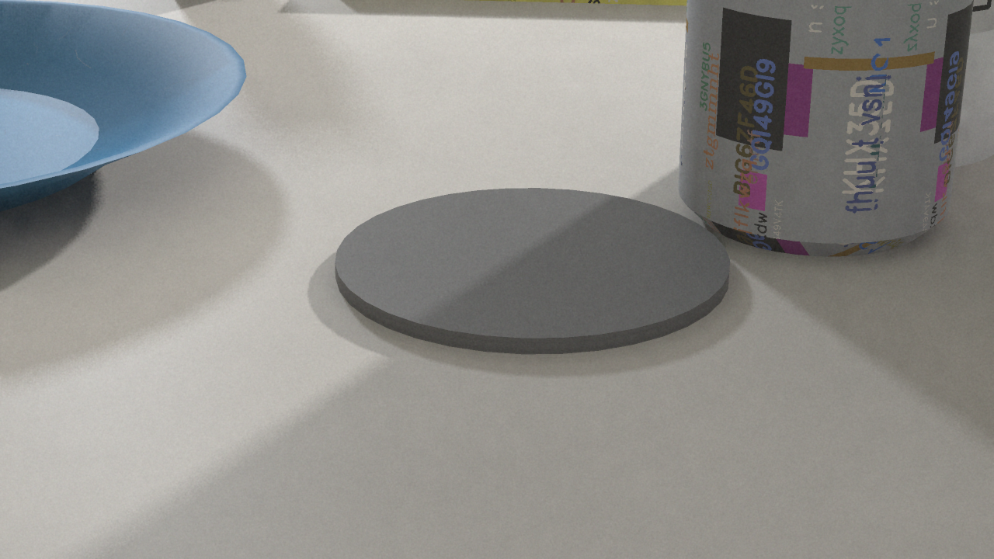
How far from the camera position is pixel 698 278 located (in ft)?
1.342

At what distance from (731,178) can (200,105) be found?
0.159 meters

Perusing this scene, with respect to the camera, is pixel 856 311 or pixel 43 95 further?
pixel 43 95

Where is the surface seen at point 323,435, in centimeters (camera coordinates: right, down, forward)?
(-3.5, 3.2, 34.4)

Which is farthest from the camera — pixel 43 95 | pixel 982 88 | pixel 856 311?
pixel 43 95

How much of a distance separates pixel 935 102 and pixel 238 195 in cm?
19.0

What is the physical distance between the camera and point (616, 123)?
1.754 feet

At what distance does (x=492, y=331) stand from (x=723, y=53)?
0.319 feet

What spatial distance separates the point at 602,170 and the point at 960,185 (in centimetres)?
10.2

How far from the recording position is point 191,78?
0.521 metres

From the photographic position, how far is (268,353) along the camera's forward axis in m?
0.379

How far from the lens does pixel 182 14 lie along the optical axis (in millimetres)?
660

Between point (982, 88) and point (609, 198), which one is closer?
point (609, 198)

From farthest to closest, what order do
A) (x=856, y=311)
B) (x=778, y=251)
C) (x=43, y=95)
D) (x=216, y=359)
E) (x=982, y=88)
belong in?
(x=43, y=95) > (x=982, y=88) > (x=778, y=251) > (x=856, y=311) > (x=216, y=359)

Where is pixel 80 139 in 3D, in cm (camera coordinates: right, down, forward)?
(-12.4, -4.2, 50.5)

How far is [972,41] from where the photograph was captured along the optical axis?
0.482 metres

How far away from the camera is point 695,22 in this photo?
43.1cm

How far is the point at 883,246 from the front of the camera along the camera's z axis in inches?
16.99

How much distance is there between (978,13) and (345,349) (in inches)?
8.54

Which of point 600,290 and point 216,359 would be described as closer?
point 216,359

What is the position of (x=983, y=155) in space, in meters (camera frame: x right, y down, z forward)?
(0.144, -0.037, 0.502)

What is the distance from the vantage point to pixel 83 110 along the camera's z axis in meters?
0.531

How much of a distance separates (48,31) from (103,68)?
3.6 centimetres
